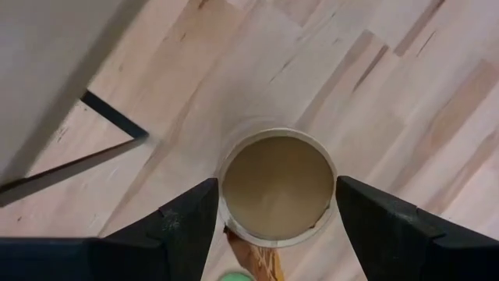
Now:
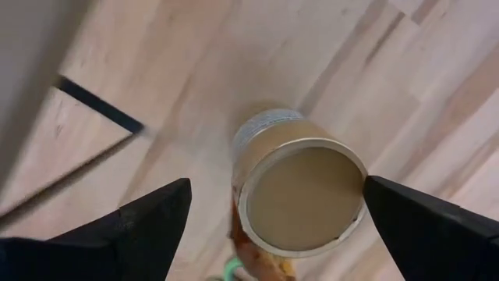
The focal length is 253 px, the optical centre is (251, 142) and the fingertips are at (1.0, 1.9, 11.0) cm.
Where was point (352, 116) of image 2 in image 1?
[345, 134]
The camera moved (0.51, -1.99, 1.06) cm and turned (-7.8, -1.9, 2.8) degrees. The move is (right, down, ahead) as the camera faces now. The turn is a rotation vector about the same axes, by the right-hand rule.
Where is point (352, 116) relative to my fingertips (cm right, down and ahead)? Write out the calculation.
Match in image 1: (345, 134)
Lens distortion: small
Corrected for the turn = (345, 134) rotated by (7.8, 1.9, -2.8) degrees = (355, 94)
Disparity in y = 94 - 116 = -22 px
Pixels from centre = 94 - 142 = -48 px
Depth = (focal length * move down - pixels from centre * move ahead) / disparity = (253 * (-1.99) - (-48) * 1.06) / (-22) = (-503.47 - (-50.88)) / (-22) = -452.59 / (-22) = 20.6 cm
Right of the camera = (x - centre x) * depth / focal length = (352 - 251) * 20.6 / 253 = 8.2 cm
Down from the camera = (y - centre y) * depth / focal length = (116 - 142) * 20.6 / 253 = -2.1 cm
From the fingertips = (right, down, depth) - fingertips = (8.2, -2.1, 20.6) - (1.0, 1.9, 11.0) = (7.2, -4.0, 9.6) cm
If I closed now, would that point be between the fingertips? no
